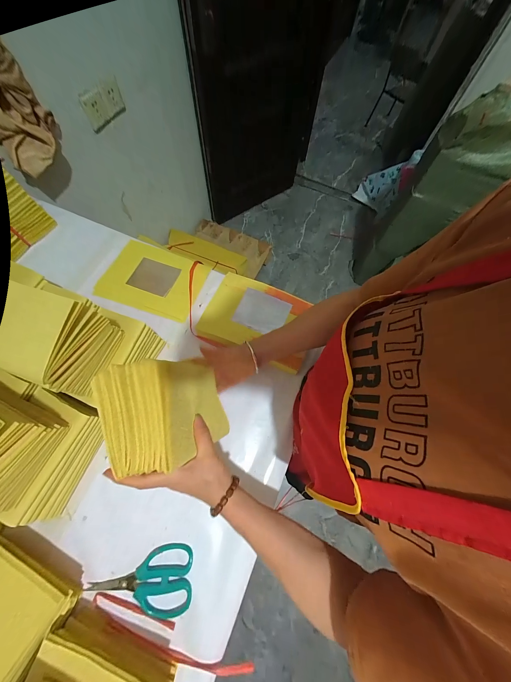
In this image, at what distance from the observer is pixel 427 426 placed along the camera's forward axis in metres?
0.165

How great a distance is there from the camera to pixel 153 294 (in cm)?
55.0

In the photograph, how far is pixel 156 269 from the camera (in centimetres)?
56.8

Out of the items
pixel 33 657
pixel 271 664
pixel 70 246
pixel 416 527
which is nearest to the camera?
pixel 416 527

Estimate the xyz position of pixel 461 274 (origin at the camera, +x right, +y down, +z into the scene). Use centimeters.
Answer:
(15.6, -5.1, 17.8)

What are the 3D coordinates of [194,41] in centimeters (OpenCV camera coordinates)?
(-27.0, -133.4, 104.1)

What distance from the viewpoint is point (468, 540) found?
0.424 ft

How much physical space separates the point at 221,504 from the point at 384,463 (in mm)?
200

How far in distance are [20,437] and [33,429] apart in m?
0.013

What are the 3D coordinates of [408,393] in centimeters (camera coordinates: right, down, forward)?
(11.9, 4.1, 18.2)

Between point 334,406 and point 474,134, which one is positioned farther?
point 474,134

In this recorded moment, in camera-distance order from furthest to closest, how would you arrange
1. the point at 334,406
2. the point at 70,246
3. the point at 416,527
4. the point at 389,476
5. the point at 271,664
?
1. the point at 271,664
2. the point at 70,246
3. the point at 334,406
4. the point at 389,476
5. the point at 416,527

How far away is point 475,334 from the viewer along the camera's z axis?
15.1 centimetres

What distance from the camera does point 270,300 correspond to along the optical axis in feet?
1.664

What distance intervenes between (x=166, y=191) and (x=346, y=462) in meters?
1.816

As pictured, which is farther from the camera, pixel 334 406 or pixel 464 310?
pixel 334 406

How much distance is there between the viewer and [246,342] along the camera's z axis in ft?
1.343

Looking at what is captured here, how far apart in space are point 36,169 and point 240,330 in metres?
0.777

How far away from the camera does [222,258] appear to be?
135.0 centimetres

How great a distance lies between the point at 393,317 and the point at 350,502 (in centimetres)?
16.7

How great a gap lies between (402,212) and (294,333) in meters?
1.118

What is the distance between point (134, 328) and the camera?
16.38 inches
